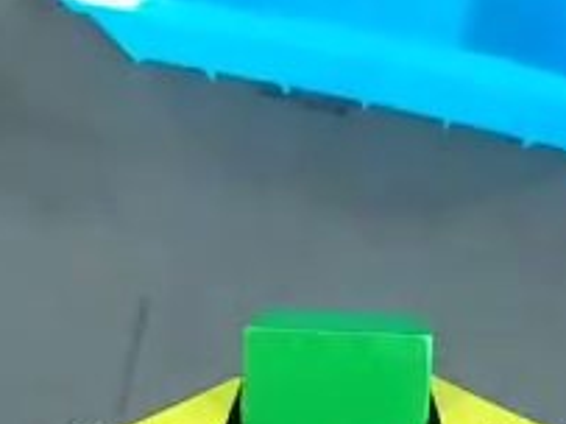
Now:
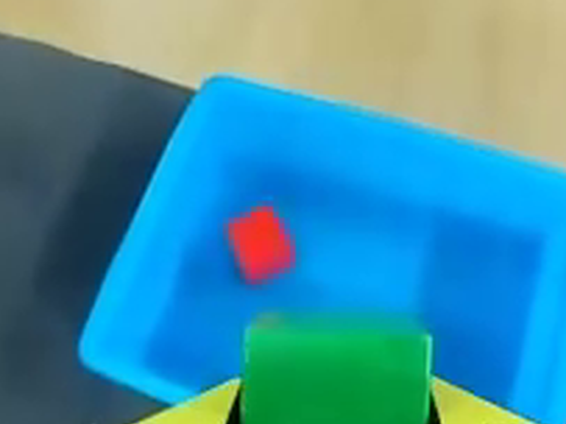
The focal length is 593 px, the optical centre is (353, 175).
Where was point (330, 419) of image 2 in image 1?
moved
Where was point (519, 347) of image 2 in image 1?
out of view
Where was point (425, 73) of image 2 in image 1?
out of view
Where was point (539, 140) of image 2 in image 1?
out of view
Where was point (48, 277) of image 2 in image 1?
out of view
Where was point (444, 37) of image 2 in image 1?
out of view
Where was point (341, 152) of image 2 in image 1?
out of view
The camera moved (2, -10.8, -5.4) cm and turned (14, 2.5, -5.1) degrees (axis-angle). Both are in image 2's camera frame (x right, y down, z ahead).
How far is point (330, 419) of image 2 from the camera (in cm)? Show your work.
Same point in image 1: it moved, so can't triangulate
Depth ≈ 9.6 cm
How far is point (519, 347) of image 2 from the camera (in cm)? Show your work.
Same point in image 1: out of view, so can't triangulate
Depth ≈ 32.3 cm
